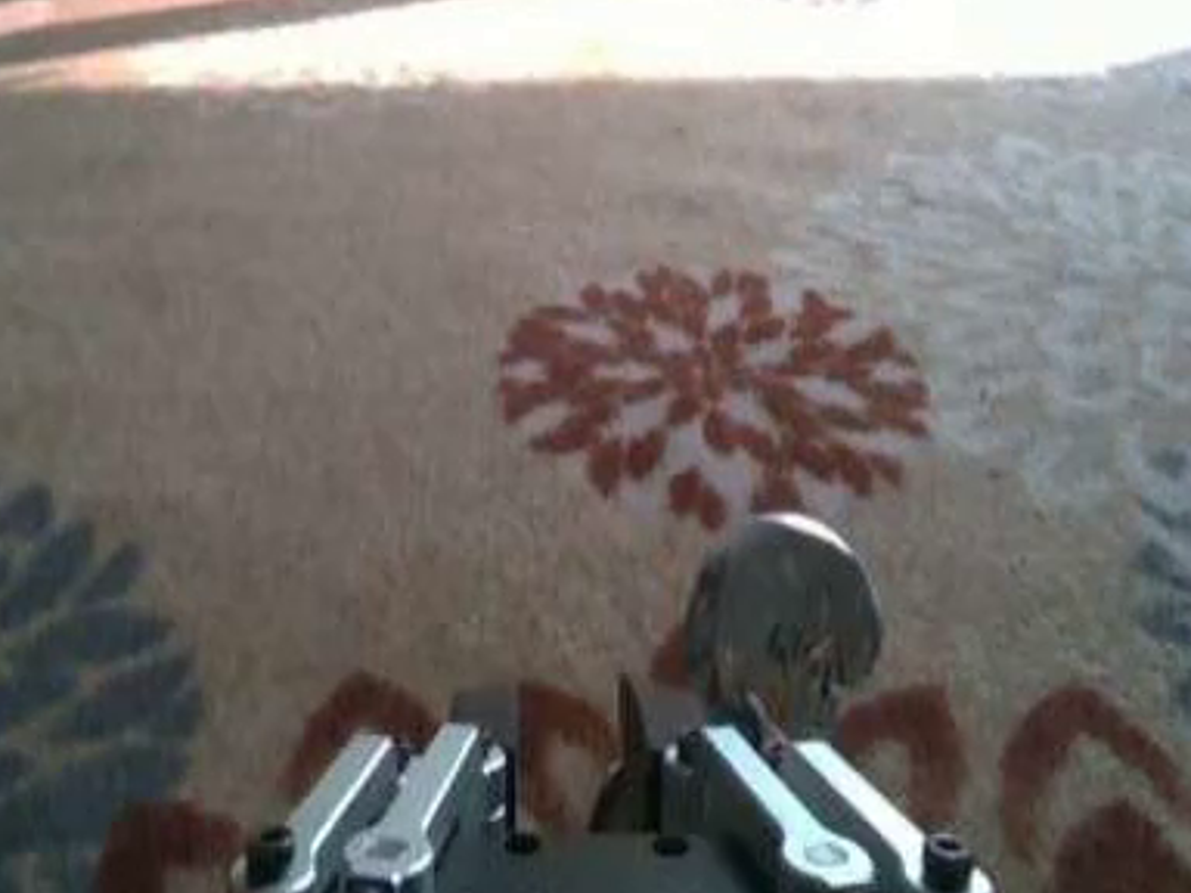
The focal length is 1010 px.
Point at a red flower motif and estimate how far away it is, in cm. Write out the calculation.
Pixel: (711, 392)
Opposite edges: (510, 330), (901, 452)
Size in the image = √((901 - 510)² + (452 - 330)²) = 410 px
Actual size ≈ 19.8 cm
Distance = focal length × actual size / size in the image = 1010 × 19.8 / 410 = 48.8 cm
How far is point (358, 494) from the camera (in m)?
0.42
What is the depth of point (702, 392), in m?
0.48
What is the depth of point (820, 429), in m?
0.45
